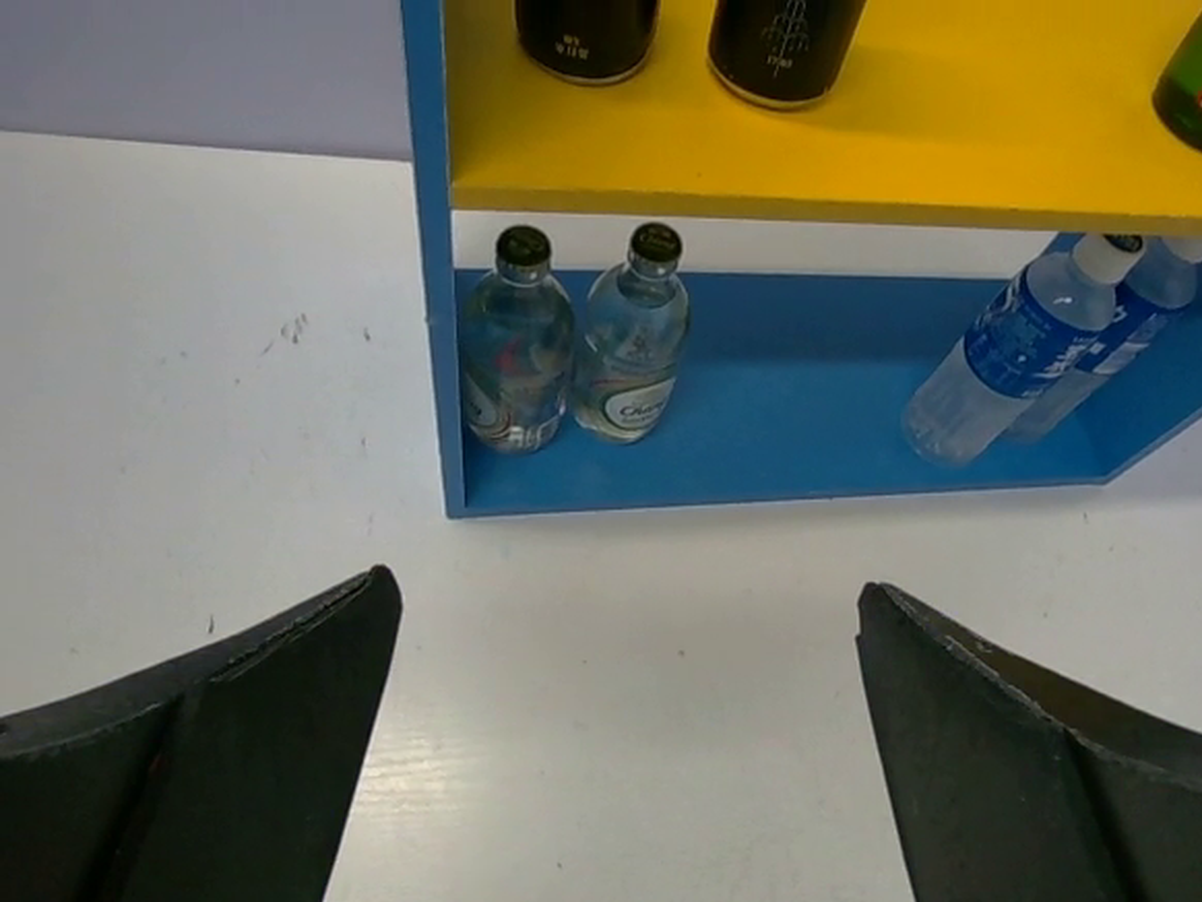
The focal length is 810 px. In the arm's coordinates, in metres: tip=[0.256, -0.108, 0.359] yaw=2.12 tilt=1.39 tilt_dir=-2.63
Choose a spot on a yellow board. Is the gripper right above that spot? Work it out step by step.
Yellow board: at (975, 112)
Going straight down, the gripper lands at: (512, 830)
Error right in the picture ≈ 0.163 m
Error up in the picture ≈ 0.279 m
Picture right, in the arm's axes = (cos(yaw), sin(yaw)) = (cos(2.12), sin(2.12)) = (-0.522, 0.853)
Picture up, in the arm's axes = (-sin(yaw), cos(yaw)) = (-0.853, -0.522)
Move = error right × picture right + error up × picture up = 0.163 × (-0.522, 0.853) + 0.279 × (-0.853, -0.522) = (-0.323, -0.007) m
New position = tip + move = (0.256, -0.108) + (-0.323, -0.007) = (-0.067, -0.115) m
Length of the move = √((-0.323)² + (-0.007)²) = 0.323 m
Lined up (within 0.02 m)? 0.323 ≥ 0.02, so no
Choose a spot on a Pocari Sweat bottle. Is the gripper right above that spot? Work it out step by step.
Pocari Sweat bottle: at (1058, 304)
Going straight down, the gripper lands at: (512, 830)
Error right in the picture ≈ 0.271 m
Error up in the picture ≈ 0.270 m
Picture right, in the arm's axes = (cos(yaw), sin(yaw)) = (cos(2.12), sin(2.12)) = (-0.522, 0.853)
Picture up, in the arm's axes = (-sin(yaw), cos(yaw)) = (-0.853, -0.522)
Move = error right × picture right + error up × picture up = 0.271 × (-0.522, 0.853) + 0.270 × (-0.853, -0.522) = (-0.372, 0.090) m
New position = tip + move = (0.256, -0.108) + (-0.372, 0.090) = (-0.116, -0.018) m
Length of the move = √((-0.372)² + 0.090²) = 0.383 m
Lined up (within 0.02 m)? 0.383 ≥ 0.02, so no
